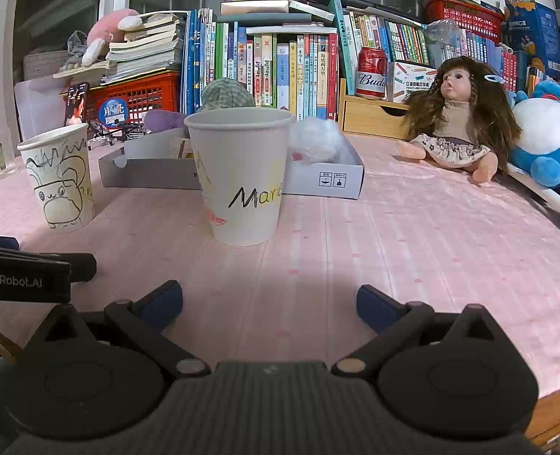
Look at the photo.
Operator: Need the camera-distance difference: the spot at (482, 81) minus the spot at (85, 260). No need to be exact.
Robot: Around 19 cm, I think.
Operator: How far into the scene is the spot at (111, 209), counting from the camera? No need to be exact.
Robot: It's 24 cm away.
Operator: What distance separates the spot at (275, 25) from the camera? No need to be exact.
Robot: That's 50 cm.
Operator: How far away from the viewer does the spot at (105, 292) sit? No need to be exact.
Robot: That's 15 cm.
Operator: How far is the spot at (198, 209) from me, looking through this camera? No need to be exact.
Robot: The spot at (198, 209) sits about 24 cm away.
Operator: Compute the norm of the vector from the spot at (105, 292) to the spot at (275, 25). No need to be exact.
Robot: Around 62 cm.
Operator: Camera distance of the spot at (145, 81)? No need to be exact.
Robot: It's about 52 cm away.
